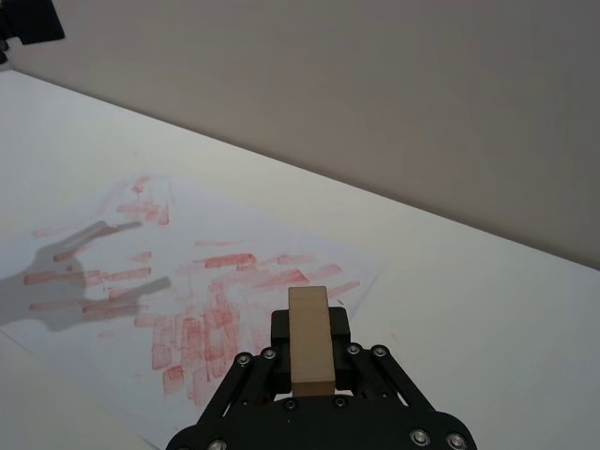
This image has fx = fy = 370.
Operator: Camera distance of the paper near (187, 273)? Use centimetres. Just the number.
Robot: 30.3
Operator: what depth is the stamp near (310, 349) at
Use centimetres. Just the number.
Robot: 14.2
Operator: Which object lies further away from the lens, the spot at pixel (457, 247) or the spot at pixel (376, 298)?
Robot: spot at pixel (457, 247)
